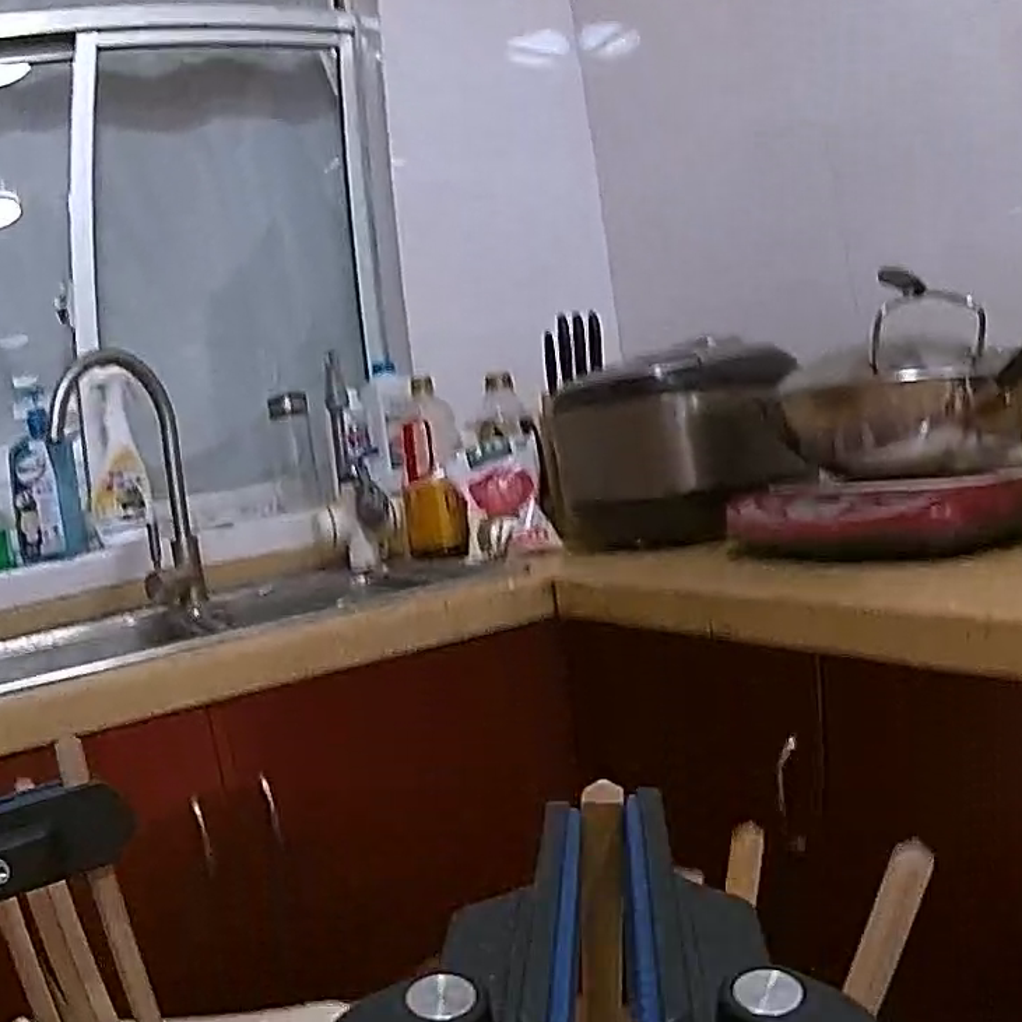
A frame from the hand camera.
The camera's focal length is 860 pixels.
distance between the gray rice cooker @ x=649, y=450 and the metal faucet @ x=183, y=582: 651 millimeters.
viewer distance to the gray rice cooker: 962 millimeters.
